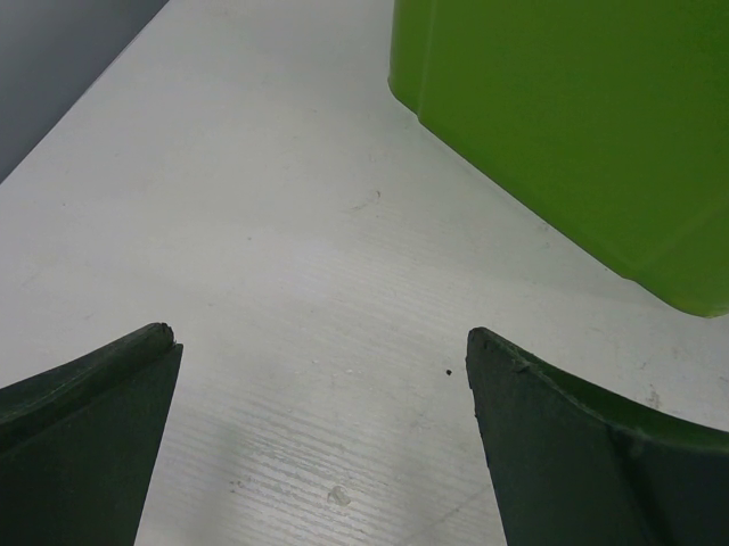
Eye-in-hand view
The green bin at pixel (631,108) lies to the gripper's right.
